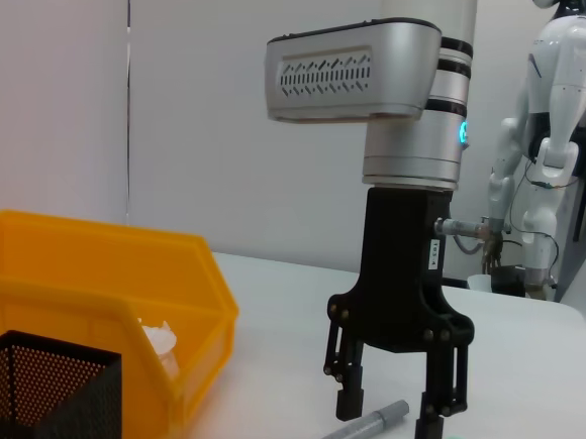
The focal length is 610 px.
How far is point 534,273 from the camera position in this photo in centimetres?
181.7

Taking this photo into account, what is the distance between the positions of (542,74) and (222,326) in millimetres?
1702

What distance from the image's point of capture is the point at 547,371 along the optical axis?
1.913 feet

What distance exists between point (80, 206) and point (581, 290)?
170.7 centimetres

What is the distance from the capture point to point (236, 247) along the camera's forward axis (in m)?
0.855

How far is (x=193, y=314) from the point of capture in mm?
503

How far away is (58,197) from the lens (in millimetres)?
695

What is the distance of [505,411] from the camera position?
50.9 cm

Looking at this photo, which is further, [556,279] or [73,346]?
[556,279]

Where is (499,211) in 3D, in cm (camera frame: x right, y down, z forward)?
(76.9, -3.0, 233.1)

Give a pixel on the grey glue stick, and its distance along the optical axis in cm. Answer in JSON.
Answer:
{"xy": [359, 436], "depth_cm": 44.2}

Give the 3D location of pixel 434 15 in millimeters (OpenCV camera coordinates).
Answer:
(70, -101, 310)

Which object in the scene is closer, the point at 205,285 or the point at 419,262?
the point at 419,262

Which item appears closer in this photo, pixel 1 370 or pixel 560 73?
pixel 1 370

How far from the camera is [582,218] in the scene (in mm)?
1947

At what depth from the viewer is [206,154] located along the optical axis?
2.729ft

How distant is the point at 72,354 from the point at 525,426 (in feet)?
1.155

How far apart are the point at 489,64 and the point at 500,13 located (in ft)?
0.610
